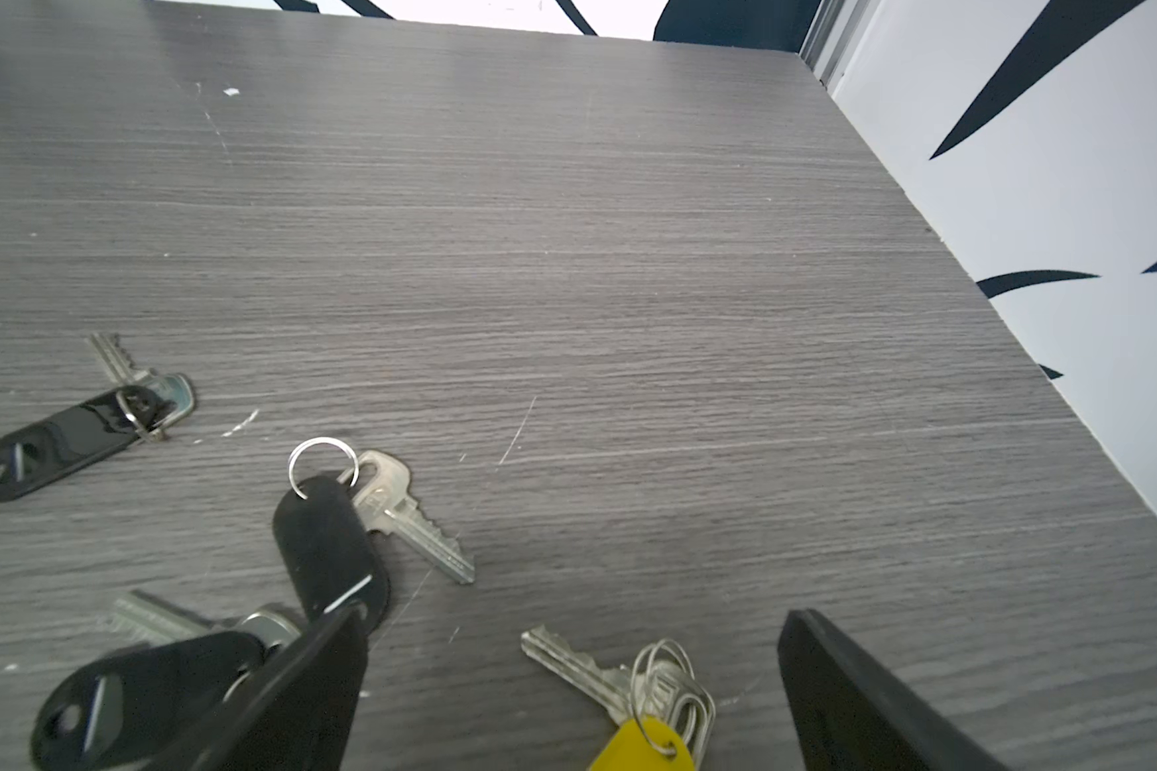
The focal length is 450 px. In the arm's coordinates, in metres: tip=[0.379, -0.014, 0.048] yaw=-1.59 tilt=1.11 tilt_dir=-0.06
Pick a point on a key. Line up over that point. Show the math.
Key: at (385, 504)
Where the gripper would land: (577, 655)
Offset right in the image ≈ -0.062 m
Offset up in the image ≈ 0.038 m
Image right, in the arm's axes = (cos(yaw), sin(yaw)) = (cos(-1.59), sin(-1.59)) = (-0.019, -1.000)
Image up, in the arm's axes = (-sin(yaw), cos(yaw)) = (1.000, -0.019)
Move = offset right * image right + offset up * image up = -0.062 * (-0.019, -1.000) + 0.038 * (1.000, -0.019) = (0.039, 0.061) m
Goal = tip + move = (0.379, -0.014) + (0.039, 0.061) = (0.418, 0.047) m
Distance to move = sqrt(0.039^2 + 0.061^2) = 0.072 m
Lined up to begin with (within 0.02 m)? 0.072 >= 0.02, so no
